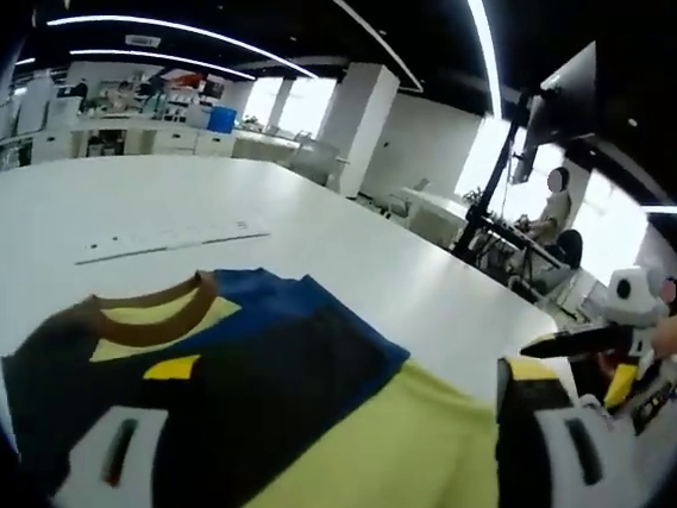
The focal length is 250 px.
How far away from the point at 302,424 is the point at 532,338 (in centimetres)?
43.6

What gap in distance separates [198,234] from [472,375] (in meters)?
0.385

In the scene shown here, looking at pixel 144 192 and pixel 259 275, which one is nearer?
pixel 259 275

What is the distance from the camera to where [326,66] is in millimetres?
4223

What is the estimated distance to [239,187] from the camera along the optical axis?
55.1cm

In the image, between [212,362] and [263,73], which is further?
[263,73]

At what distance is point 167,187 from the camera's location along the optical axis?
415 mm

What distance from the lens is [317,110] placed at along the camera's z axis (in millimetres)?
4929

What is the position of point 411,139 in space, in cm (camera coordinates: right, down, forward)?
(140.6, -225.4, 442.7)

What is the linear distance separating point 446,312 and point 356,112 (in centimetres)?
422.0

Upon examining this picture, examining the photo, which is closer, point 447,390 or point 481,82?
point 447,390

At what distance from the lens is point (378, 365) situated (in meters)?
0.198

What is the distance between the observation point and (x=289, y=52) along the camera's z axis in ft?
12.878

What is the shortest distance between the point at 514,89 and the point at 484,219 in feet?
12.225

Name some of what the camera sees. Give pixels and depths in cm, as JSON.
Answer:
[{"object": "garment", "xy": [257, 394], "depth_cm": 14.3}, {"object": "table", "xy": [352, 257], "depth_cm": 40.5}]

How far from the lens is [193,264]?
0.249 meters

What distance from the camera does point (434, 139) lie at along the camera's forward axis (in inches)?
164.62

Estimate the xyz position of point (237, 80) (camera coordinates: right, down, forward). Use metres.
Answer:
(-3.149, -5.279, 5.837)
